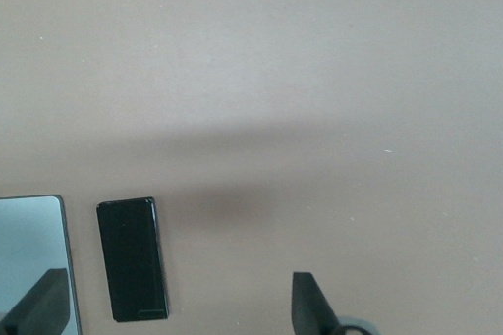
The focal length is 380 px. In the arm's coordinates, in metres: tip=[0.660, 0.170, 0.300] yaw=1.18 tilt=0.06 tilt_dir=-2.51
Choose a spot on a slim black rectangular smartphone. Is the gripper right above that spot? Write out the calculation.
Slim black rectangular smartphone: at (127, 223)
Going straight down, the gripper lands at: (210, 169)
Gap right in the picture ≈ -0.105 m
Gap up in the picture ≈ -0.066 m
Picture right, in the arm's axes = (cos(yaw), sin(yaw)) = (cos(1.18), sin(1.18)) = (0.381, 0.925)
Picture up, in the arm's axes = (-sin(yaw), cos(yaw)) = (-0.925, 0.381)
Move = gap right × picture right + gap up × picture up = -0.105 × (0.381, 0.925) + (-0.066) × (-0.925, 0.381) = (0.021, -0.122) m
Goal = tip + move = (0.660, 0.170) + (0.021, -0.122) = (0.681, 0.048) m
Length of the move = √(0.021² + (-0.122)²) = 0.124 m
Lined up (within 0.02 m)? 0.124 ≥ 0.02, so no
